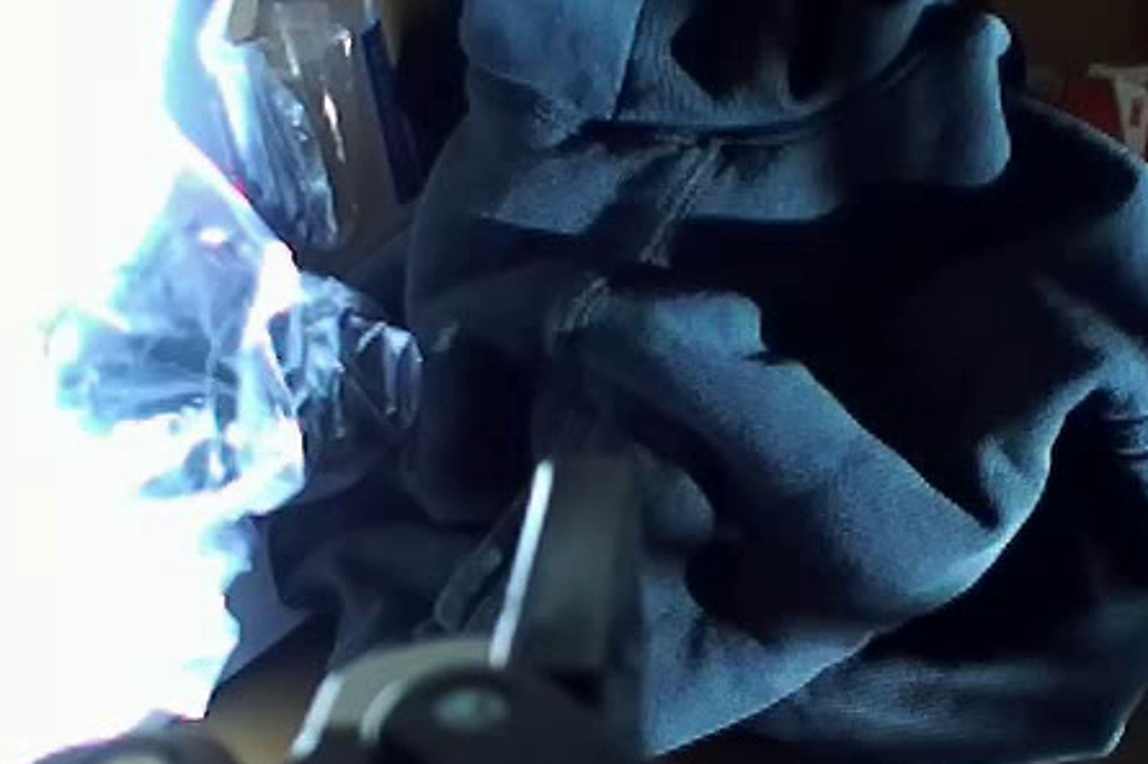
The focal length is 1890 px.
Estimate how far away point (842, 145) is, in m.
0.678
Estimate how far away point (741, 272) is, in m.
0.671
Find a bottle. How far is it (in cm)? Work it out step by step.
Location: (300, 34)
Opposite edges: (207, 76), (387, 57)
Size in pixels = sqrt((387 - 207)^2 + (76 - 57)^2) = 181 px
Actual size ≈ 6.7 cm
Distance = focal length * actual size / size in pixels = 1890 * 6.7 / 181 = 70.0 cm
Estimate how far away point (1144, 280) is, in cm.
65.9
